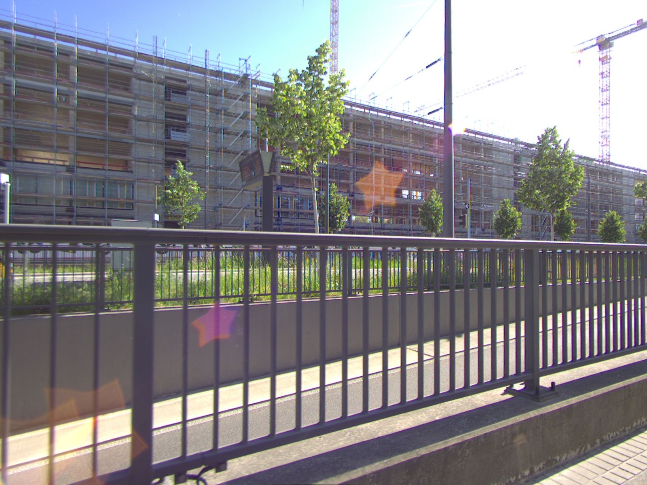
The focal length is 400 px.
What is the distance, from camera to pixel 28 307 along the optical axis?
6.18 metres

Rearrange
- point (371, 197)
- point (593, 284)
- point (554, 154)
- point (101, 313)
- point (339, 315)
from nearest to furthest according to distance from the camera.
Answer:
point (593, 284) → point (101, 313) → point (339, 315) → point (554, 154) → point (371, 197)

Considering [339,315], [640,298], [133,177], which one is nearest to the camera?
[640,298]

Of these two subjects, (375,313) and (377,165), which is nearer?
(375,313)

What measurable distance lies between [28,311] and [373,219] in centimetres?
6197

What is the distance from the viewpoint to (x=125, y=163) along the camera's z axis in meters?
47.4

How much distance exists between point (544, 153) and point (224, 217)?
118ft

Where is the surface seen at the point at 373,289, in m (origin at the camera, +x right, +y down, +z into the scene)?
(1.22, 1.12, 9.74)

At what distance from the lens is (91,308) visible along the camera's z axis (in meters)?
6.17

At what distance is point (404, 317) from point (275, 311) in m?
3.46

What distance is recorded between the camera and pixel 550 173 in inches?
570

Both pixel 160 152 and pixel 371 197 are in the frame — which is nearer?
pixel 160 152

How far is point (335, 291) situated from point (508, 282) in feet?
22.2

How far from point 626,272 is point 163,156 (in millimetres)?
42870

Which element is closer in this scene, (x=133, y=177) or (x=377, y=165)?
(x=133, y=177)

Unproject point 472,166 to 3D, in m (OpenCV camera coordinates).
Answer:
(26.41, -12.97, 71.08)

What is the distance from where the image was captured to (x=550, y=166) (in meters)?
14.4

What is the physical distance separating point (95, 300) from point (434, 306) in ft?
24.6

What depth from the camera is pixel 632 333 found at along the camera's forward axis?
11.4 feet

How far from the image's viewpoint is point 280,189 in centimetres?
4696

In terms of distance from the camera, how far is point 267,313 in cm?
771

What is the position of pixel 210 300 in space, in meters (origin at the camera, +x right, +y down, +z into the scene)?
(-2.21, 1.09, 7.71)

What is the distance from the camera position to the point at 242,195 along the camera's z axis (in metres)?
46.3
